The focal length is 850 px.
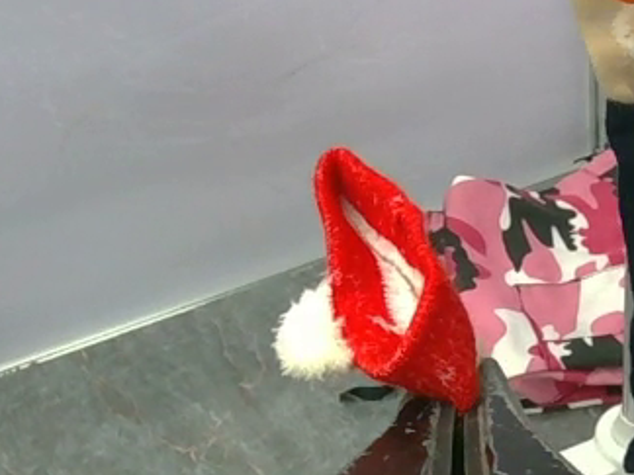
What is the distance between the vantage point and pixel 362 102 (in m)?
0.80

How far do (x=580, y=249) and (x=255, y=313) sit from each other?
0.28 metres

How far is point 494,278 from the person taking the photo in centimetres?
62.7

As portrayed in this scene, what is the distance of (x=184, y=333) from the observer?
723mm

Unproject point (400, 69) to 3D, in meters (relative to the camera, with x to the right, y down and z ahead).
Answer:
(0.081, -0.156, 0.796)

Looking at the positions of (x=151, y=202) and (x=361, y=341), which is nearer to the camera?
(x=361, y=341)

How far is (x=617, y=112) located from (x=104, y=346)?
574mm

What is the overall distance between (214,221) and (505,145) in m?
0.30

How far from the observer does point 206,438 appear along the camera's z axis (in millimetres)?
615

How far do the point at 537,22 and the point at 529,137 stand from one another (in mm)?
122

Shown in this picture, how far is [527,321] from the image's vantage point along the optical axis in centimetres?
57.9

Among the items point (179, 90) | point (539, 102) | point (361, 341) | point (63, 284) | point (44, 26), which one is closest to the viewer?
point (361, 341)

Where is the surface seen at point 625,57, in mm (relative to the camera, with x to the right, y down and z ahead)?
(84, -49, 220)

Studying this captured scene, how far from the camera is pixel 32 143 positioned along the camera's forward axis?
2.415 ft

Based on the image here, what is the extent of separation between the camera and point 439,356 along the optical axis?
0.383 feet

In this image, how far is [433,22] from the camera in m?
0.78

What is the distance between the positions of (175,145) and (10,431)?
266 mm

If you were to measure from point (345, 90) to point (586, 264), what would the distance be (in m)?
0.28

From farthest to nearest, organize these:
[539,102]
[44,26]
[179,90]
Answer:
[539,102]
[179,90]
[44,26]

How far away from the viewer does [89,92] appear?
0.73m

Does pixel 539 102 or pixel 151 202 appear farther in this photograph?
pixel 539 102

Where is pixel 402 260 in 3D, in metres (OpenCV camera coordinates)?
(0.015, 0.004, 0.140)

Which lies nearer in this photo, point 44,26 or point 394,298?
point 394,298
